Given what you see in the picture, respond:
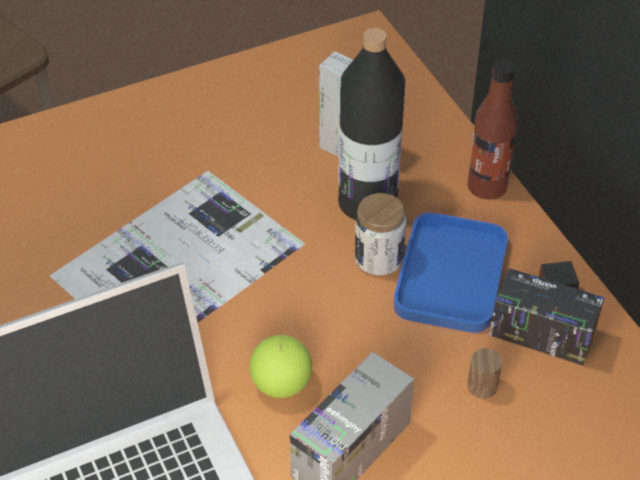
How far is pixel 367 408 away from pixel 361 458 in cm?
6.7

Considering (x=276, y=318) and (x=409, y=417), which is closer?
(x=409, y=417)

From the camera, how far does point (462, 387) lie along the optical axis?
1684 millimetres

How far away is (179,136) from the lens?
2.002 metres

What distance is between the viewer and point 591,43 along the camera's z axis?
2050 mm

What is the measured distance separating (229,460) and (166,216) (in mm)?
439

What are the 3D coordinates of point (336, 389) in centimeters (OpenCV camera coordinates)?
(2.0, 18.1, 156.2)

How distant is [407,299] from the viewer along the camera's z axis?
1779mm

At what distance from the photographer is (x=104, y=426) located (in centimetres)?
160.0

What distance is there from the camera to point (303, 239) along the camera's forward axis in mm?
1858

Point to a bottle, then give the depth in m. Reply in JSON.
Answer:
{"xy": [370, 124], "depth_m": 1.737}

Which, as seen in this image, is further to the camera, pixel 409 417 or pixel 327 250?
pixel 327 250

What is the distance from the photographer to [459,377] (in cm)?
169.5

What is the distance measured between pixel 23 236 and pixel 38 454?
398mm

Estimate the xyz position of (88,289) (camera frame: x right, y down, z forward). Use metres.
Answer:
(-0.322, 0.069, 1.794)

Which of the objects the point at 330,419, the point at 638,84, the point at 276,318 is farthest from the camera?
the point at 638,84

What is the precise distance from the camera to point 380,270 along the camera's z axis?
5.898ft

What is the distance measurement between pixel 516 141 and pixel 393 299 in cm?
71.9
